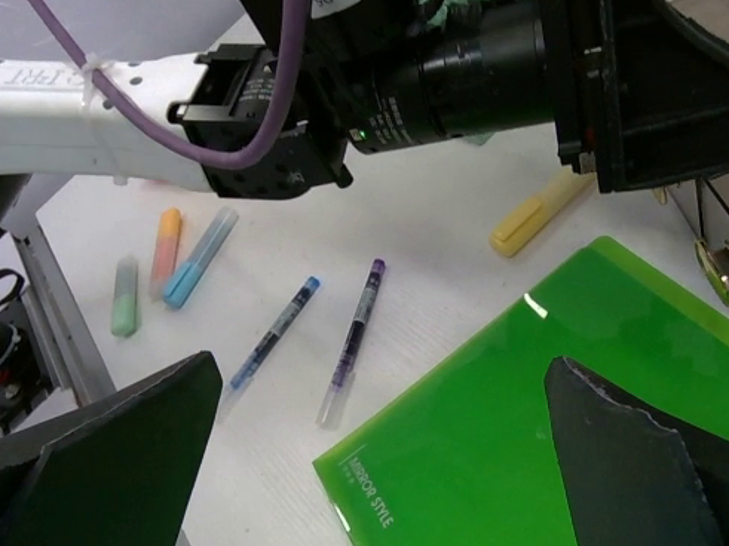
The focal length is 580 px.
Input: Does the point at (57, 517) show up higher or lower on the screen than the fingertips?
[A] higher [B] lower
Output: B
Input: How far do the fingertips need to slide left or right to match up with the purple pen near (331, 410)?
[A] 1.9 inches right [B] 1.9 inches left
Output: B
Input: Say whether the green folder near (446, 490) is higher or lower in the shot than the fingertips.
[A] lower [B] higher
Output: A
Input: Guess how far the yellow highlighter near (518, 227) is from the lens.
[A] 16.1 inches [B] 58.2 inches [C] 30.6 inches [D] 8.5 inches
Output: A
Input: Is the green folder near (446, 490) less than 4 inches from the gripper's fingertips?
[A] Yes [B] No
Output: B
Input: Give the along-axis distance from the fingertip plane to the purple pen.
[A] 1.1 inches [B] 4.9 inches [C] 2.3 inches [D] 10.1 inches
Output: B
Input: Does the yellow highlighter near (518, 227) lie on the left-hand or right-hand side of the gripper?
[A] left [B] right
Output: B
